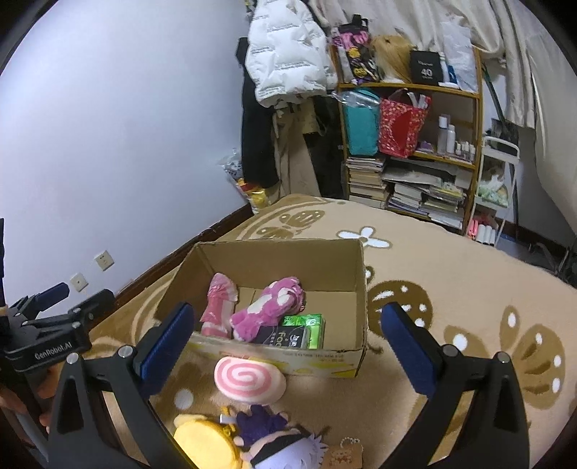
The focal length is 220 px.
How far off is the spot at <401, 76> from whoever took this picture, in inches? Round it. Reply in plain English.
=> The distance between the lens and the spot at <401, 76> is 28 in.
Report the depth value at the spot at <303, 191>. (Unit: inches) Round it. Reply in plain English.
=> Along the camera's viewing axis, the spot at <303, 191> is 48 in out.
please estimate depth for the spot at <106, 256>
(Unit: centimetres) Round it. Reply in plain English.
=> From the viewpoint of this photo, the spot at <106, 256> is 86 cm away.
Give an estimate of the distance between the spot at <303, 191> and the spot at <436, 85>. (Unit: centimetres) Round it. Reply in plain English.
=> A straight line from the spot at <303, 191> to the spot at <436, 85> would be 91 cm long.
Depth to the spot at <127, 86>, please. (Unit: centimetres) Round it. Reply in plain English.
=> From where the picture was taken, the spot at <127, 86> is about 66 cm away.
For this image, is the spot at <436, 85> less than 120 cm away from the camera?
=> yes
